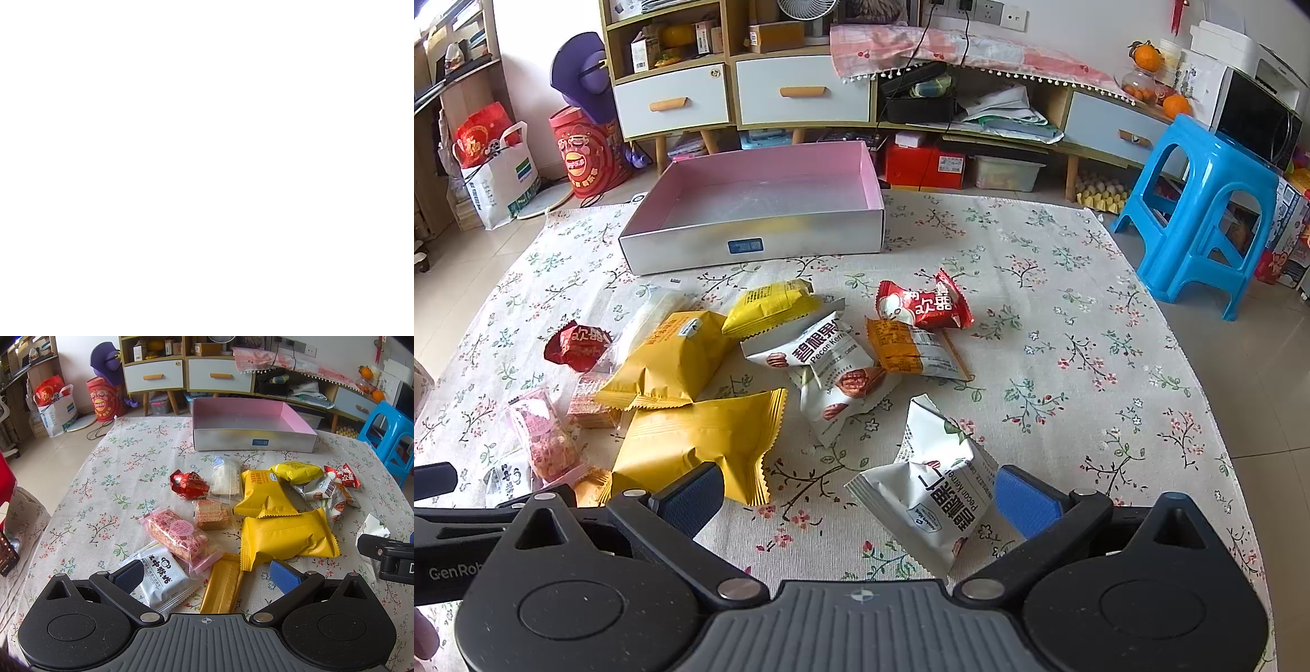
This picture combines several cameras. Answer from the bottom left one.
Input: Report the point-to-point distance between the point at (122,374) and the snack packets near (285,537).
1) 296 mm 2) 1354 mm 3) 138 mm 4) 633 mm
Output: 2
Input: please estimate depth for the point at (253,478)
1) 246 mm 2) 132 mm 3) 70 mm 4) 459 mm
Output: 1
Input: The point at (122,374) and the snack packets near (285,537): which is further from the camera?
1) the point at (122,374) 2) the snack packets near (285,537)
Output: 1
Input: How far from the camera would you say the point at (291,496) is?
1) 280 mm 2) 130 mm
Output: 1
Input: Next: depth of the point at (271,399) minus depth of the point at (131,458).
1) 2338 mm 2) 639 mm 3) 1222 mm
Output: 2
